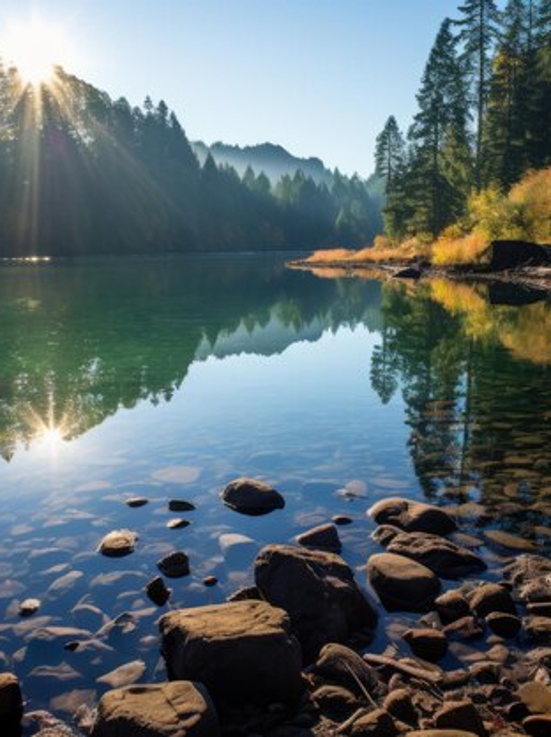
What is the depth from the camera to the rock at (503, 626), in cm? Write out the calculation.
Opposite edges: (486, 625), (522, 625)
True size across the view ~ 30.5 cm
Apparent size = 522 - 486 = 36 px
Focal length ~ 620 px
Distance = focal length * true size / apparent size = 620 * 30.5 / 36 = 525.3 cm
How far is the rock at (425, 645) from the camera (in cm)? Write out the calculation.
Opposite edges: (403, 640), (448, 640)
True size across the view ~ 36.7 cm
Apparent size = 448 - 403 = 45 px
Distance = focal length * true size / apparent size = 620 * 36.7 / 45 = 505.6 cm
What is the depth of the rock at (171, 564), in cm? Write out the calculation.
Opposite edges: (156, 565), (190, 565)
True size across the view ~ 35.2 cm
Apparent size = 190 - 156 = 34 px
Distance = focal length * true size / apparent size = 620 * 35.2 / 34 = 641.9 cm
